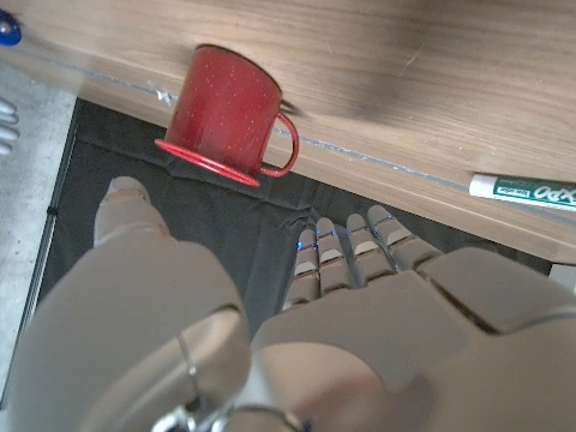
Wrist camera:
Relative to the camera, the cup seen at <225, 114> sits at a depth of 20.1 cm.
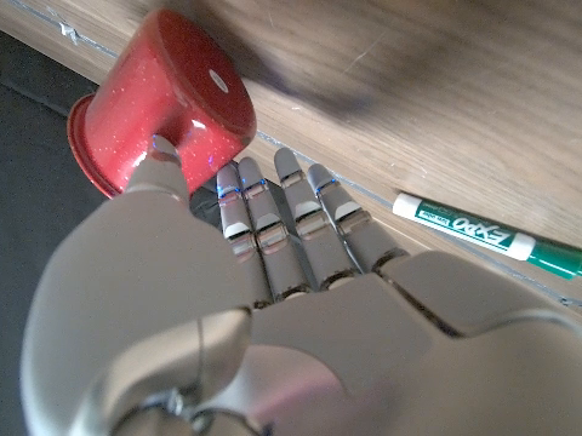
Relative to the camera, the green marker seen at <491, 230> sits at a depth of 21.5 cm.
